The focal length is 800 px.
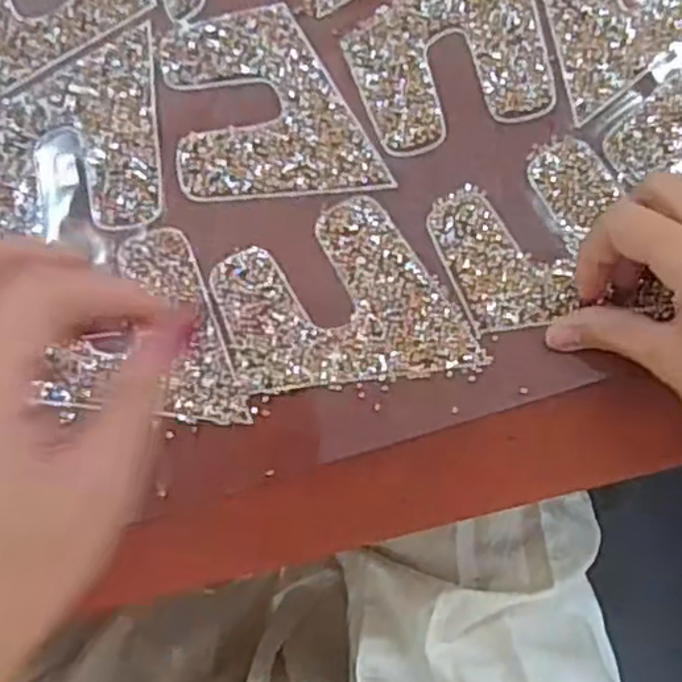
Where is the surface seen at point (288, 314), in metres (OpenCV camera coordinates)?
(-0.021, -0.011, 0.387)

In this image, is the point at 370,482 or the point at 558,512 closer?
the point at 370,482

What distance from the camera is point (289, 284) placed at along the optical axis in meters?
0.39

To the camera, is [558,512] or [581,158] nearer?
[581,158]

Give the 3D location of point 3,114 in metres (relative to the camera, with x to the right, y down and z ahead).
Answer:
(-0.156, -0.107, 0.432)

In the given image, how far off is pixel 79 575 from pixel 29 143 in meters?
0.24

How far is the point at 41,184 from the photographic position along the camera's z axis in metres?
0.42

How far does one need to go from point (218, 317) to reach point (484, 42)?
7.29 inches

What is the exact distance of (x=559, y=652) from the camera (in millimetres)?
438

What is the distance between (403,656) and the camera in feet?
1.49

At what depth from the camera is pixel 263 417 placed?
1.251 feet

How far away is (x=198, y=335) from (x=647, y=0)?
0.27 metres

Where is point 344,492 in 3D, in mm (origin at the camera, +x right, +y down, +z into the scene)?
(4, 71, 372)

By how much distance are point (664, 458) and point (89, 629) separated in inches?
15.47

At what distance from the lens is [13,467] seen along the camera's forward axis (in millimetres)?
259

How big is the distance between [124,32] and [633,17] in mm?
249

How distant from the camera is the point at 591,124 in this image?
0.38 m

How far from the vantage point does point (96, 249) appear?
408 millimetres

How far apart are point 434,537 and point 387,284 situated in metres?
0.17

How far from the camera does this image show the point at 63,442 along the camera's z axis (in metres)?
0.27
